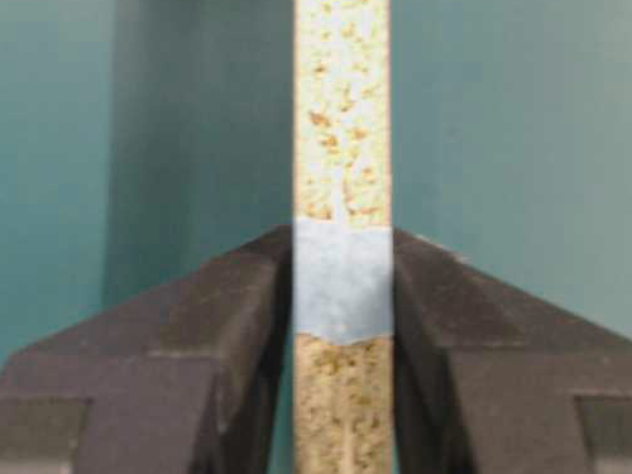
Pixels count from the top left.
For the spot at x=71, y=322 and the wooden board at x=343, y=86, whose distance to the camera is larger? The spot at x=71, y=322.
I want to know how far the spot at x=186, y=214 is from the camera. Measure in centimetres. 18.5 centimeters.
Find which of the spot at x=175, y=20 and the spot at x=341, y=90 lies farther from the camera. The spot at x=175, y=20.
distance from the spot at x=175, y=20 to the wooden board at x=343, y=86, in centimetres? 5.7 centimeters.
does the spot at x=254, y=205 exceed 8 centimeters in distance from the camera
Return a boolean. True
